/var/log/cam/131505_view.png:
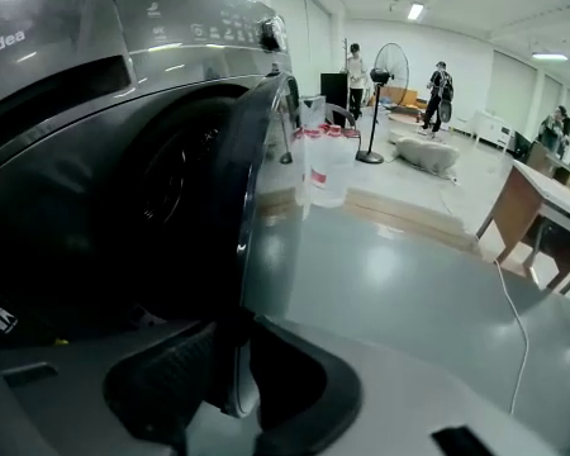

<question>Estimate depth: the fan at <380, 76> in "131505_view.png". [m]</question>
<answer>1.84 meters</answer>
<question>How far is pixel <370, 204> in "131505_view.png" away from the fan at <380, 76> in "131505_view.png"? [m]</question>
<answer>1.71 meters</answer>
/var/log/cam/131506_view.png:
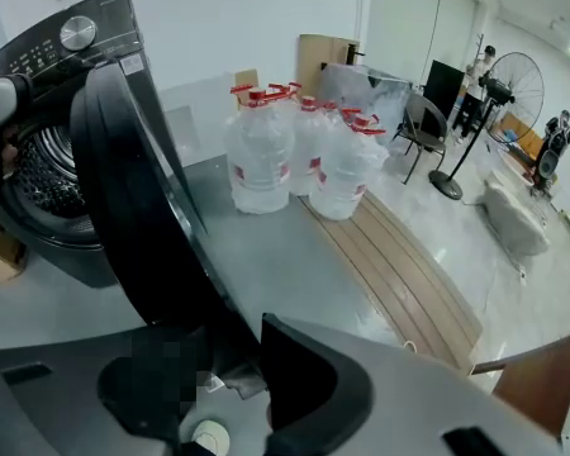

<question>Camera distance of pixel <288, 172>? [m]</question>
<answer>0.83 meters</answer>
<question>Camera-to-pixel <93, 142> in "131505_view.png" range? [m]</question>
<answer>0.11 meters</answer>
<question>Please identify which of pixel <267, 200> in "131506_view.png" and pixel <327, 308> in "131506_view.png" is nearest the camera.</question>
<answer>pixel <327, 308> in "131506_view.png"</answer>
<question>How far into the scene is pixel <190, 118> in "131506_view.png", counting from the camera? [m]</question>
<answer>0.90 meters</answer>
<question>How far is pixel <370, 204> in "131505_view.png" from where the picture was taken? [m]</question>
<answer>1.43 meters</answer>
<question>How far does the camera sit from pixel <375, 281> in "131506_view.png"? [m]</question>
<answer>0.87 meters</answer>
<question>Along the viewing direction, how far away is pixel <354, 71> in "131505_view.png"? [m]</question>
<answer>3.24 meters</answer>
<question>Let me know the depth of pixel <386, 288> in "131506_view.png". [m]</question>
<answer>0.86 meters</answer>
